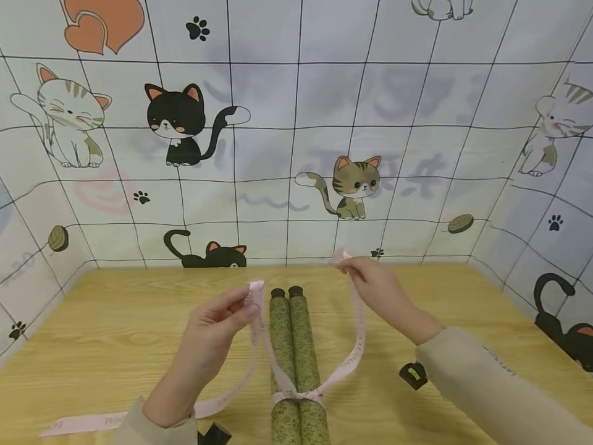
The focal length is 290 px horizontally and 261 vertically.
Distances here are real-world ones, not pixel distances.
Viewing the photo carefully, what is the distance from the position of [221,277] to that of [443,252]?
0.570 metres

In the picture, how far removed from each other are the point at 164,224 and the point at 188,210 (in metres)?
0.068

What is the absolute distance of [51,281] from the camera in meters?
0.558

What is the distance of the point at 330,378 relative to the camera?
1.429 feet

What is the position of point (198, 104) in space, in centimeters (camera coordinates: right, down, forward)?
(-18.0, -24.0, 52.5)

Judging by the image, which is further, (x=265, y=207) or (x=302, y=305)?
(x=265, y=207)

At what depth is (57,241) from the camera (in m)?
0.574

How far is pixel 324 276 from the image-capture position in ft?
2.389

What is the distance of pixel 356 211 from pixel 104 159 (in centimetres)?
54.9

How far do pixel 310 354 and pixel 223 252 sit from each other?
34.5 cm

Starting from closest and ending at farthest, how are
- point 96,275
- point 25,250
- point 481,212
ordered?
1. point 25,250
2. point 96,275
3. point 481,212

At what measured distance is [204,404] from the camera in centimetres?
42.7

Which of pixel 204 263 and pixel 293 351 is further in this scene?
pixel 204 263

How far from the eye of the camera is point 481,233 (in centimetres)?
75.9

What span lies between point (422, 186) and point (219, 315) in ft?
1.826

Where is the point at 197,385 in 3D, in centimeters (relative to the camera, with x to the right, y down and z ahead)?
(-10.2, 18.8, 29.6)

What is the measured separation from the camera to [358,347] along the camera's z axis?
1.509 feet

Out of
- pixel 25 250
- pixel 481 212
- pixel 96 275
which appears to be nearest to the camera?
pixel 25 250

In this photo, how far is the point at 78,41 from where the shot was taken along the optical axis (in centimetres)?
42.7

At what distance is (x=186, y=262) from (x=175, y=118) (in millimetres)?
381

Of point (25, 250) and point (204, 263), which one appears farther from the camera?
point (204, 263)

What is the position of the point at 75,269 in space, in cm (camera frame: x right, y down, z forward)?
(-50.4, 11.8, 63.1)

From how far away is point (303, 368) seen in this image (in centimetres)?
46.1
